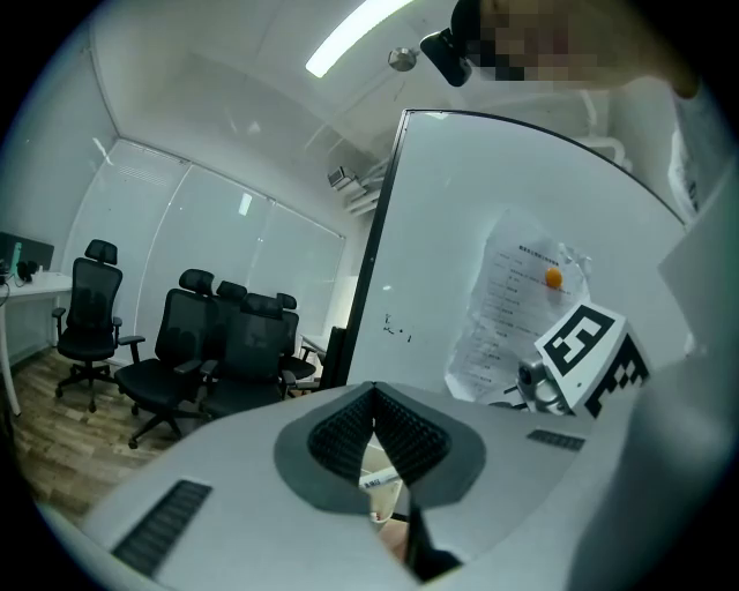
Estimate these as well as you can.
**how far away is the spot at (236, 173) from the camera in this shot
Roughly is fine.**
Roughly 1.42 m

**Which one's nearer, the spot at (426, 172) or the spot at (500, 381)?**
The spot at (500, 381)

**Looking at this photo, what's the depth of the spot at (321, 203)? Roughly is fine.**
Roughly 2.16 m

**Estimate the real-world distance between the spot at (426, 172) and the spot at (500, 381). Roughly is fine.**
Roughly 0.36 m

